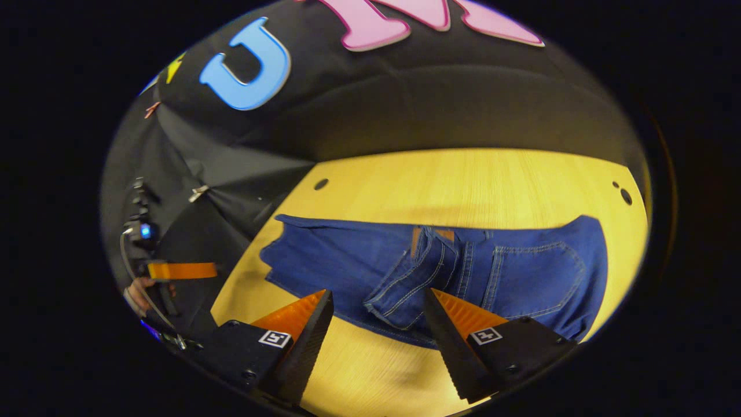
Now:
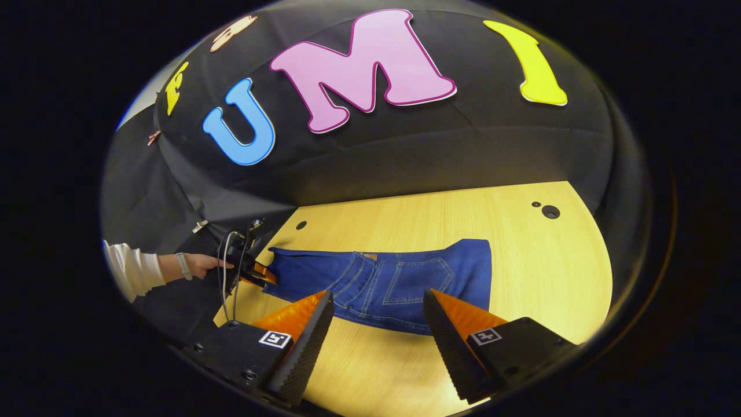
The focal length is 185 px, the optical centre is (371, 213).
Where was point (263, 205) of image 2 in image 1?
[273, 163]
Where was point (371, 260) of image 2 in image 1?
[448, 241]
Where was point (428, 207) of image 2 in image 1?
[506, 167]
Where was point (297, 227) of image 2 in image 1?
[316, 187]
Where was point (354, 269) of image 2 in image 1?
[417, 255]
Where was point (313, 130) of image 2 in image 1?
[349, 46]
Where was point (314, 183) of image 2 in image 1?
[343, 127]
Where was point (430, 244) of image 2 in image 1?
[524, 217]
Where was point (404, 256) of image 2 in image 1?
[499, 236]
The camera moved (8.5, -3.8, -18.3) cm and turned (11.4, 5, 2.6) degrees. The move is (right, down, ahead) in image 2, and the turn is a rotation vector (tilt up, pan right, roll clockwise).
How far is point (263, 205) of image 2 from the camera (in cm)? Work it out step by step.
Same point in image 1: (273, 163)
Lens distortion: too large to triangulate
Depth by eye ≈ 84.0 cm
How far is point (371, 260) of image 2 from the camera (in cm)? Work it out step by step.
Same point in image 1: (448, 241)
Lens distortion: too large to triangulate
Depth by eye ≈ 41.3 cm
